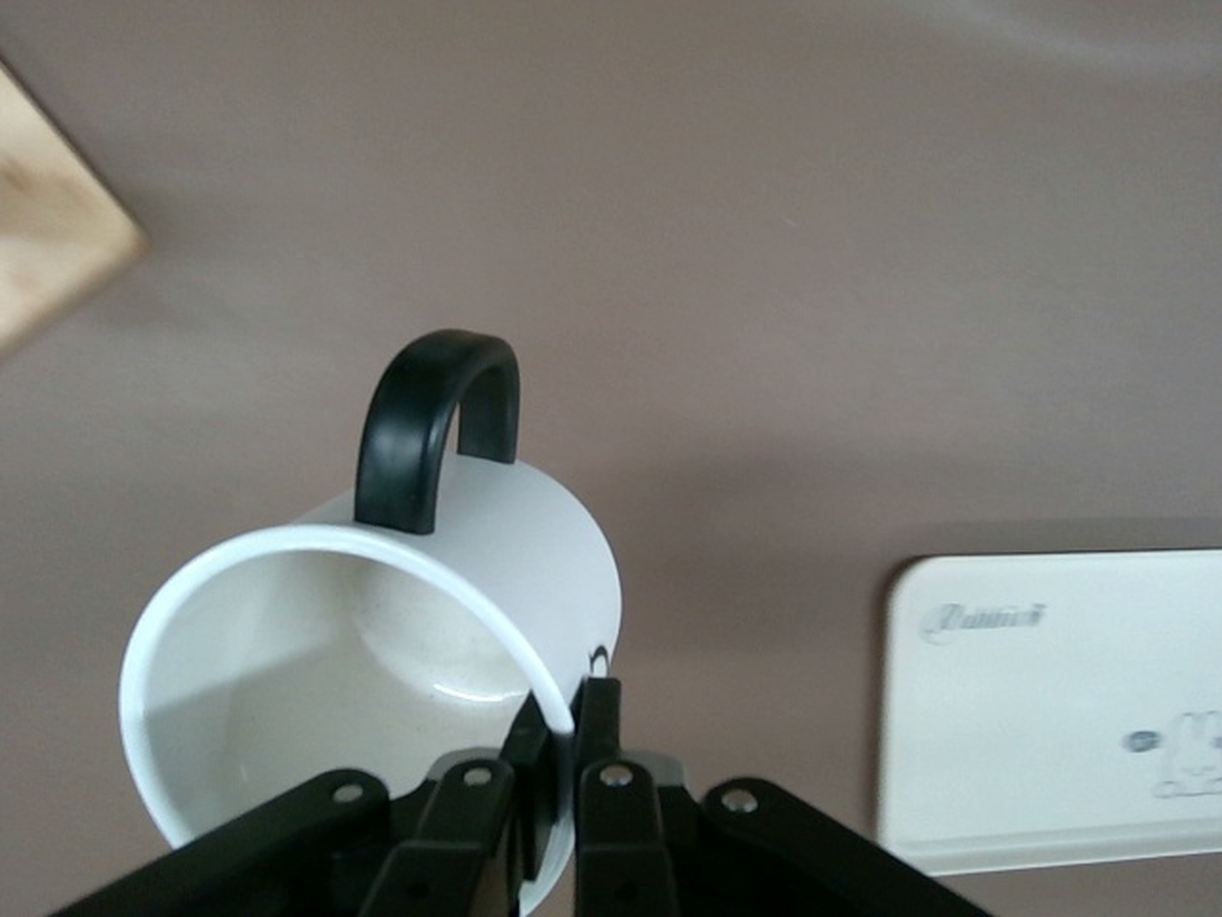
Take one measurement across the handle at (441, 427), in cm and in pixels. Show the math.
Real size ≈ 4.3 cm
Endpoints: (421, 533), (461, 331)
Apparent size = √((461 - 421)² + (533 - 331)²) = 206 px
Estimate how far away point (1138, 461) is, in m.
0.508
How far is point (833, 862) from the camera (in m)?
0.096
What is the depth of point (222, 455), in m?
0.429
